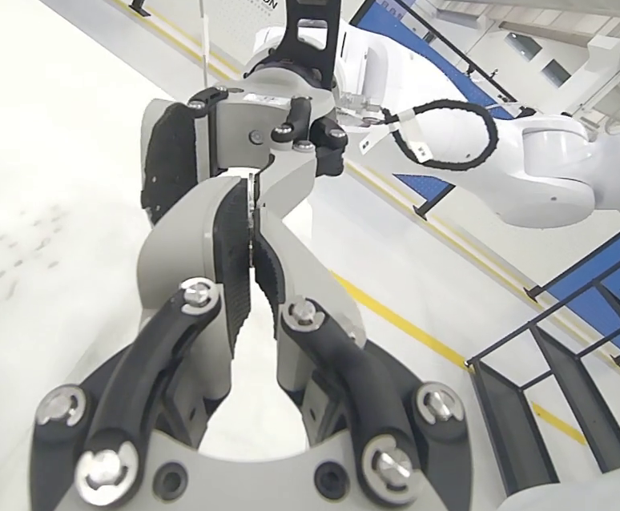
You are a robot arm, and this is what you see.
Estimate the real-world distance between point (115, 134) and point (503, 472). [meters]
Roughly 2.167 m.
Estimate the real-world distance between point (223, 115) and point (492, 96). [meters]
Roughly 3.348 m.
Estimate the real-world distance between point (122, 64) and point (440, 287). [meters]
Roughly 2.847 m.
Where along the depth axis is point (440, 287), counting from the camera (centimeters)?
It's 302.8 cm away.
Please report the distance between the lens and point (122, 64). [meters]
That's 0.534 m.
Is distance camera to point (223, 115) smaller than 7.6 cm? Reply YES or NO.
NO.
